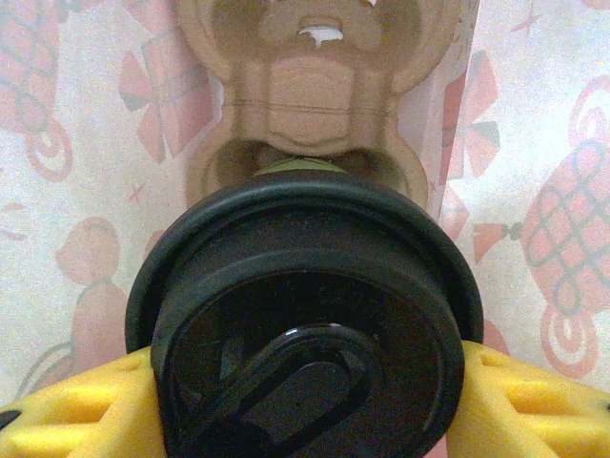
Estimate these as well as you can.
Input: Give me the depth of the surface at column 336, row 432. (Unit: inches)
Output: 3.3
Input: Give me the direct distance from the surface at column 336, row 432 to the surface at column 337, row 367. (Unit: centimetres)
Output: 2.0
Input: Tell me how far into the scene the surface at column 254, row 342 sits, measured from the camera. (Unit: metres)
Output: 0.076
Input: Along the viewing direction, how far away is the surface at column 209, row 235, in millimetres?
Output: 83
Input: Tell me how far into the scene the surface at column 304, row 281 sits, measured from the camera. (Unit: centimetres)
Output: 7.2
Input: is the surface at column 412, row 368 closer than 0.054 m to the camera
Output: No.
